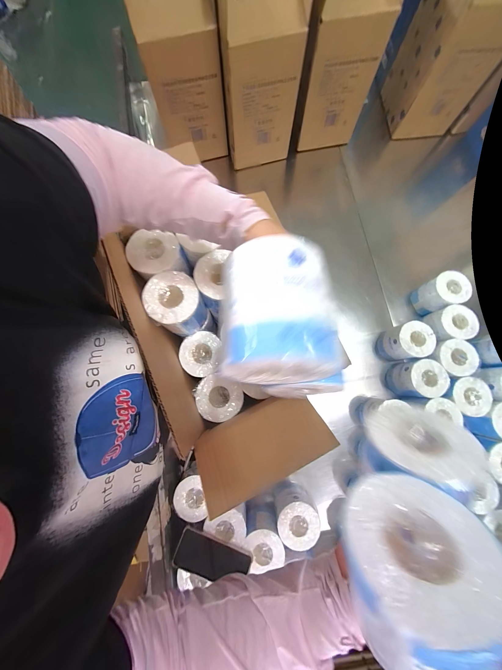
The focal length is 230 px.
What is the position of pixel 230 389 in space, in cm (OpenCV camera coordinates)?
(-4.3, 11.3, 46.9)

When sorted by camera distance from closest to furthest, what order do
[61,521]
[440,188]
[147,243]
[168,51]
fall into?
1. [61,521]
2. [147,243]
3. [168,51]
4. [440,188]

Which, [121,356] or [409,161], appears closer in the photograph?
[121,356]

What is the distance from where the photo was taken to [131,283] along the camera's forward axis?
412mm

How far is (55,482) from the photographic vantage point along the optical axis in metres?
0.165

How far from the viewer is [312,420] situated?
0.331 m

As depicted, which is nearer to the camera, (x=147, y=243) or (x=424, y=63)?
(x=147, y=243)

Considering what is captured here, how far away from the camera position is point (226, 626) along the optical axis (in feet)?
0.783

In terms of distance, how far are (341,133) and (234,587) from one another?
121.7 cm

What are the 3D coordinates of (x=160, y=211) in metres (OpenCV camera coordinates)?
(-0.110, -0.150, 0.276)

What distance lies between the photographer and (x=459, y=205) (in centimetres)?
91.9

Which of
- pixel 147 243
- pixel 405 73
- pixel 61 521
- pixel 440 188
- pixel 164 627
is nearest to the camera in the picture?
pixel 61 521

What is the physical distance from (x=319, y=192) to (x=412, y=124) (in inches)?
14.57

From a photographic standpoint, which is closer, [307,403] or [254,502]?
[307,403]

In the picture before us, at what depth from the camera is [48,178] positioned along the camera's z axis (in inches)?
6.94

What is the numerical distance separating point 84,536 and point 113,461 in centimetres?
5.7

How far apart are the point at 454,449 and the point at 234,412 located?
0.335m

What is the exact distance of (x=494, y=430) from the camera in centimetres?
56.8

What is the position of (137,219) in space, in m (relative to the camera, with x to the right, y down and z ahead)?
(-0.145, -0.147, 0.288)

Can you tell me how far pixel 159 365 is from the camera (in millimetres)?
436

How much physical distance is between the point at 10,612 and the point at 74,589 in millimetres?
42

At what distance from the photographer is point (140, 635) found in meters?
0.220
